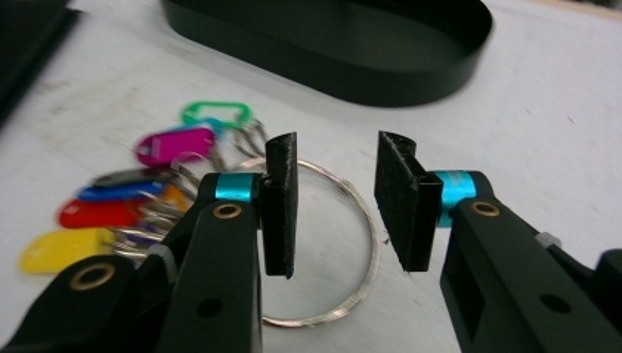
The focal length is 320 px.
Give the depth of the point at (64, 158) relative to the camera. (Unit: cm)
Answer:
The point at (64, 158) sits about 19 cm away.
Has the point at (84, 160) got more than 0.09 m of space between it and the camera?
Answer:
Yep.
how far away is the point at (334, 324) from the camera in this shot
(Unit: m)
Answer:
Approximately 0.13 m.
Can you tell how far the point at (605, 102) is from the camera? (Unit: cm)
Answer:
Looks like 22 cm.
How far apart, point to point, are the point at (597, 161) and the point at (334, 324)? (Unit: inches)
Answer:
About 7 in, straight-line.
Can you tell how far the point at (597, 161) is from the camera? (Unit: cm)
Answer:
Its depth is about 19 cm.
